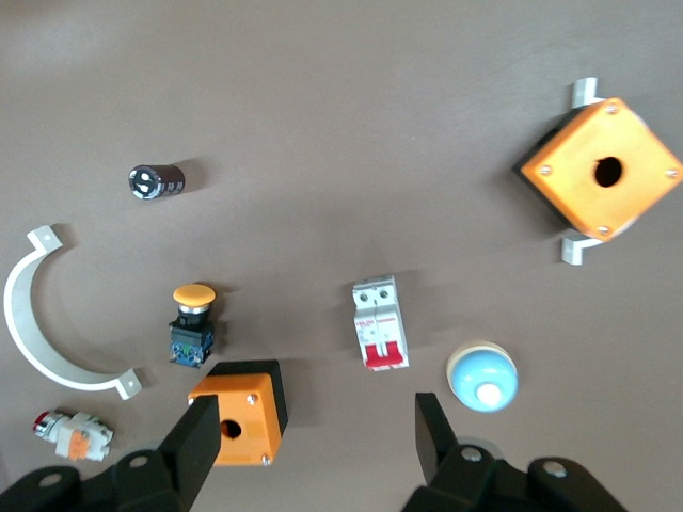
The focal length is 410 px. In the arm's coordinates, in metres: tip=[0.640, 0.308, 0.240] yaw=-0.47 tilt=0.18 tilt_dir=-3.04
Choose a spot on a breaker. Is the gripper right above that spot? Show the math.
Breaker: pixel (378, 312)
Going straight down, the gripper lands at: (368, 266)
Offset right in the image: about 0.013 m
Offset up in the image: about -0.026 m
Image right, in the arm's axes = (cos(yaw), sin(yaw)) = (cos(-0.47), sin(-0.47)) = (0.892, -0.453)
Image up, in the arm's axes = (-sin(yaw), cos(yaw)) = (0.453, 0.892)
Move = offset right * image right + offset up * image up = 0.013 * (0.892, -0.453) + (-0.026) * (0.453, 0.892) = (0.000, -0.029) m
New position = tip + move = (0.640, 0.308) + (0.000, -0.029) = (0.640, 0.279) m
Length of the move = sqrt(0.000^2 + (-0.029)^2) = 0.029 m
Lined up (within 0.02 m)? 0.029 >= 0.02, so no
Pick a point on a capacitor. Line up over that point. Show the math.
Capacitor: pixel (151, 181)
Going straight down, the gripper lands at: (368, 266)
Offset right in the image: about -0.186 m
Offset up in the image: about 0.083 m
Image right, in the arm's axes = (cos(yaw), sin(yaw)) = (cos(-0.47), sin(-0.47)) = (0.892, -0.453)
Image up, in the arm's axes = (-sin(yaw), cos(yaw)) = (0.453, 0.892)
Move = offset right * image right + offset up * image up = -0.186 * (0.892, -0.453) + 0.083 * (0.453, 0.892) = (-0.128, 0.158) m
New position = tip + move = (0.640, 0.308) + (-0.128, 0.158) = (0.512, 0.466) m
Length of the move = sqrt((-0.128)^2 + 0.158^2) = 0.203 m
Lined up to begin with (within 0.02 m)? 0.203 >= 0.02, so no
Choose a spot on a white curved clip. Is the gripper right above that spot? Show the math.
White curved clip: pixel (36, 349)
Going straight down, the gripper lands at: (368, 266)
Offset right in the image: about -0.373 m
Offset up in the image: about -0.103 m
Image right, in the arm's axes = (cos(yaw), sin(yaw)) = (cos(-0.47), sin(-0.47)) = (0.892, -0.453)
Image up, in the arm's axes = (-sin(yaw), cos(yaw)) = (0.453, 0.892)
Move = offset right * image right + offset up * image up = -0.373 * (0.892, -0.453) + (-0.103) * (0.453, 0.892) = (-0.379, 0.077) m
New position = tip + move = (0.640, 0.308) + (-0.379, 0.077) = (0.261, 0.385) m
Length of the move = sqrt((-0.379)^2 + 0.077^2) = 0.387 m
Lined up (within 0.02 m)? 0.387 >= 0.02, so no
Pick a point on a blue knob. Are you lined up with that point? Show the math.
Blue knob: pixel (480, 370)
Going straight down, the gripper lands at: (368, 266)
Offset right in the image: about 0.105 m
Offset up in the image: about -0.087 m
Image right, in the arm's axes = (cos(yaw), sin(yaw)) = (cos(-0.47), sin(-0.47)) = (0.892, -0.453)
Image up, in the arm's axes = (-sin(yaw), cos(yaw)) = (0.453, 0.892)
Move = offset right * image right + offset up * image up = 0.105 * (0.892, -0.453) + (-0.087) * (0.453, 0.892) = (0.054, -0.125) m
New position = tip + move = (0.640, 0.308) + (0.054, -0.125) = (0.694, 0.183) m
Length of the move = sqrt(0.054^2 + (-0.125)^2) = 0.136 m
Lined up (within 0.02 m)? 0.136 >= 0.02, so no
